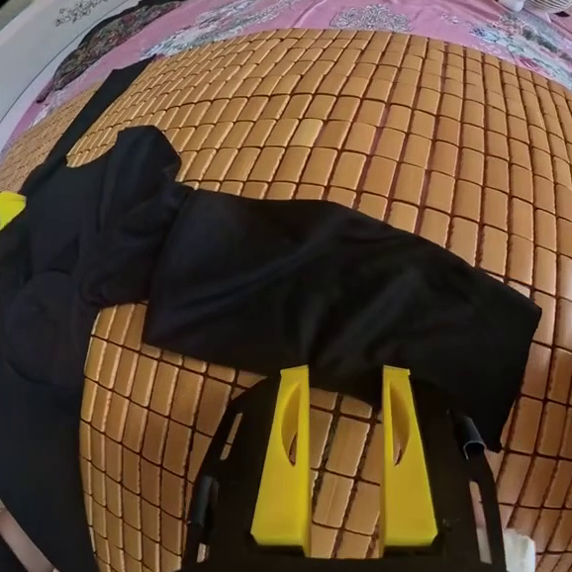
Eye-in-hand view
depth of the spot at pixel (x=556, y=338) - 13 centimeters
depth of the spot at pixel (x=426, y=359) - 14 centimeters
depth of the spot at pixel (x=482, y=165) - 18 centimeters
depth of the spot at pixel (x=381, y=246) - 17 centimeters
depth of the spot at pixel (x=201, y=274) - 19 centimeters
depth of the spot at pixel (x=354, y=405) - 15 centimeters
